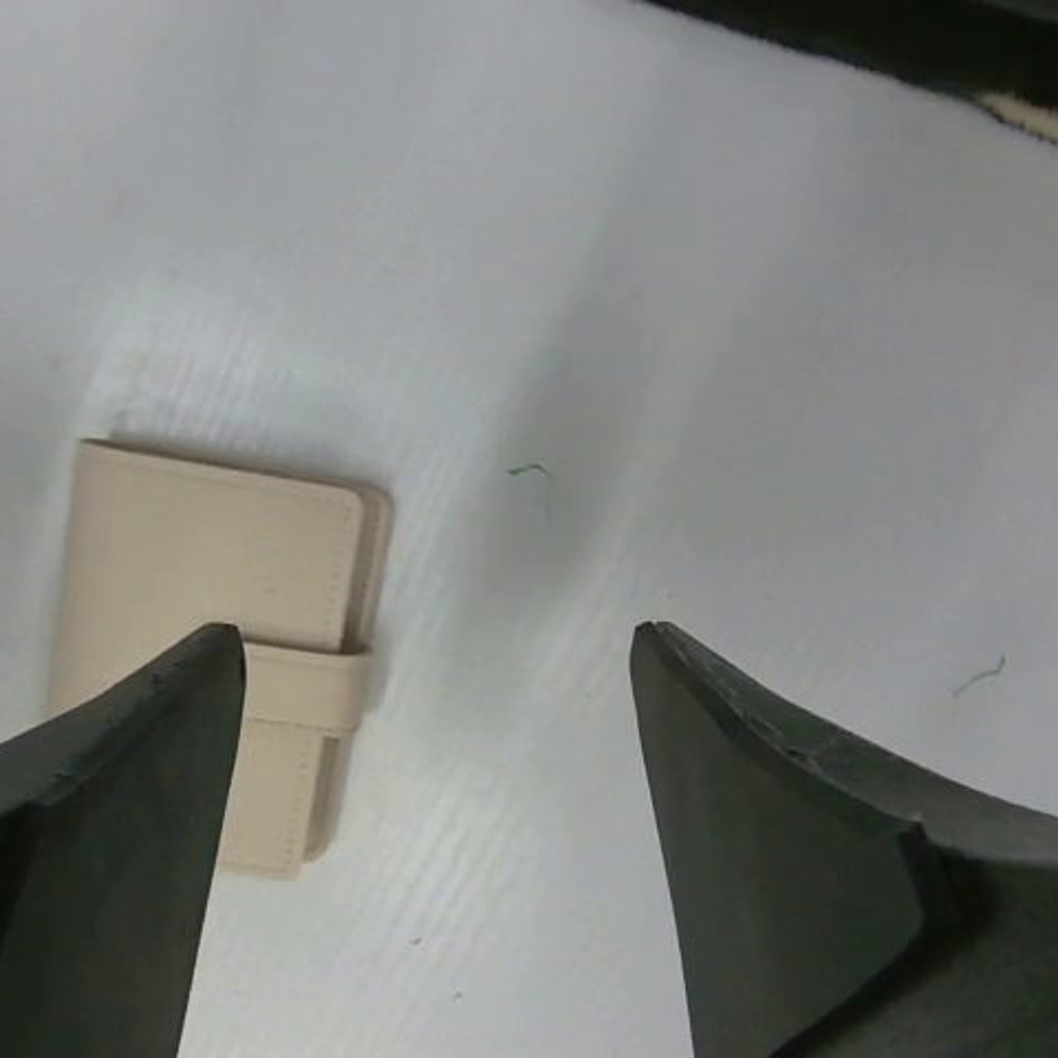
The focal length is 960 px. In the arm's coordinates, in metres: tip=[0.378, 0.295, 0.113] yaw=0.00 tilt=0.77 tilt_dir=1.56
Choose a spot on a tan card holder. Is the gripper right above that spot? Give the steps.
Tan card holder: pixel (206, 541)
Spot straight below the gripper: (435, 550)
Gap right in the picture ≈ -0.056 m
Gap up in the picture ≈ 0.004 m
Picture right, in the arm's axes = (cos(yaw), sin(yaw)) = (cos(0.00), sin(0.00)) = (1.000, 0.000)
Picture up, in the arm's axes = (-sin(yaw), cos(yaw)) = (0.000, 1.000)
Move = gap right × picture right + gap up × picture up = -0.056 × (1.000, 0.000) + 0.004 × (0.000, 1.000) = (-0.056, 0.004) m
New position = tip + move = (0.378, 0.295) + (-0.056, 0.004) = (0.322, 0.299) m
Length of the move = √((-0.056)² + 0.004²) = 0.056 m
Lined up (within 0.02 m)? 0.056 ≥ 0.02, so no
